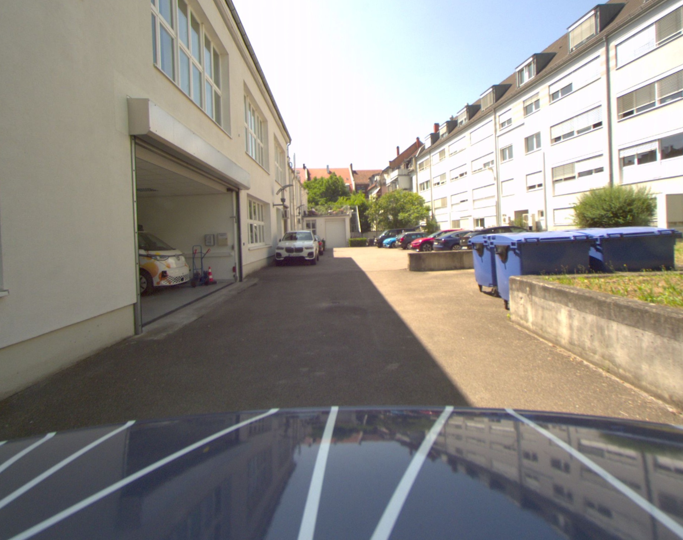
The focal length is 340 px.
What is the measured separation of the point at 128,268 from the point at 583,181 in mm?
26755

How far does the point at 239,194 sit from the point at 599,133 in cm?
2248

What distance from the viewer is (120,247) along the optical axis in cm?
506

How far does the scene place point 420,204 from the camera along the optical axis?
46.4 metres

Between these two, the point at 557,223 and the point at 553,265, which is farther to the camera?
the point at 557,223

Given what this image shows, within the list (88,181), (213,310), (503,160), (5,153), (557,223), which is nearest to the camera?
(5,153)

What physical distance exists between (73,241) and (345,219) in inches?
1486

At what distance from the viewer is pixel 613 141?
65.3 ft

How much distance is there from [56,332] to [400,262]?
51.0ft

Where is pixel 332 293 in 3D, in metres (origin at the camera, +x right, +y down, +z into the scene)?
(-0.28, 0.62, 9.67)

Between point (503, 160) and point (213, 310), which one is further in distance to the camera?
point (503, 160)

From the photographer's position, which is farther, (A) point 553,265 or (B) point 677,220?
(B) point 677,220

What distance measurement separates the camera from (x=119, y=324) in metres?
5.15

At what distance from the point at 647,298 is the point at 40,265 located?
268 inches

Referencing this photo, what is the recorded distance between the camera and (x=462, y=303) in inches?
301

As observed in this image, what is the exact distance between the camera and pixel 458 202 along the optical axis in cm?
3972

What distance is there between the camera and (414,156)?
52925mm

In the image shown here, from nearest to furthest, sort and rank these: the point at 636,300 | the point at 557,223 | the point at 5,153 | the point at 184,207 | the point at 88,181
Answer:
the point at 5,153 → the point at 636,300 → the point at 88,181 → the point at 184,207 → the point at 557,223

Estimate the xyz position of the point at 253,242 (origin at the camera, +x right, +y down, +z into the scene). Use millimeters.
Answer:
(-3882, -1245, 14773)

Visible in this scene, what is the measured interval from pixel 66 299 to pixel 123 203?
171 cm

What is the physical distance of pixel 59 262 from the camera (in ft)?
13.0

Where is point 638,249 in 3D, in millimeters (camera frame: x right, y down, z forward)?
(4396, -328, 5104)

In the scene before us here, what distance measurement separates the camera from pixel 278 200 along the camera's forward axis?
19.5 meters
